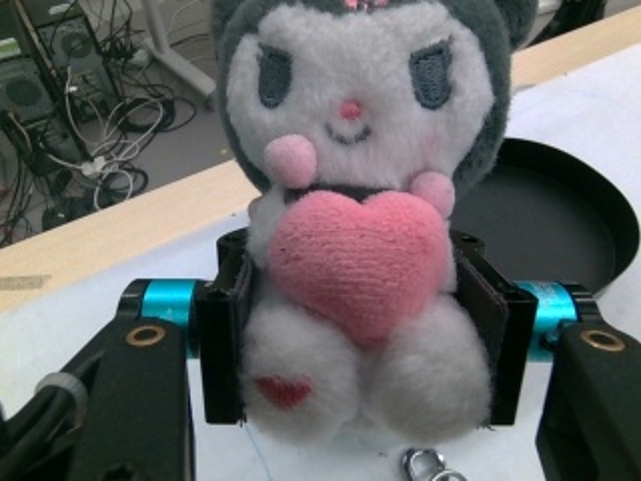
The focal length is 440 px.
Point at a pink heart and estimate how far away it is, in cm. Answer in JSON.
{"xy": [359, 255], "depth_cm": 6.8}
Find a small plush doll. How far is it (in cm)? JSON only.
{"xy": [365, 85], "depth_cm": 7.9}
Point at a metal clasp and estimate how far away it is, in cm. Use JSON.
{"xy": [429, 457], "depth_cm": 24.2}
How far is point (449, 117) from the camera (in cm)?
8.0
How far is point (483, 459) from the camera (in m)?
0.241
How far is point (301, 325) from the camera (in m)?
0.076
